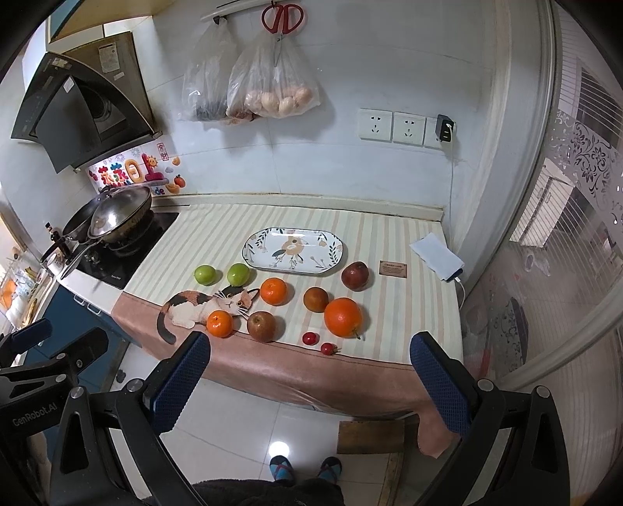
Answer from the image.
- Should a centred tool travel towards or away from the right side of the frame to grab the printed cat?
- Away from.
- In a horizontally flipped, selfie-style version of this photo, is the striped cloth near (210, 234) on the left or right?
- Right.
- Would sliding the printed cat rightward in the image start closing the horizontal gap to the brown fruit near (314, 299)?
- Yes.
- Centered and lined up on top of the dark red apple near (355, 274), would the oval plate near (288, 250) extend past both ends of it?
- Yes.
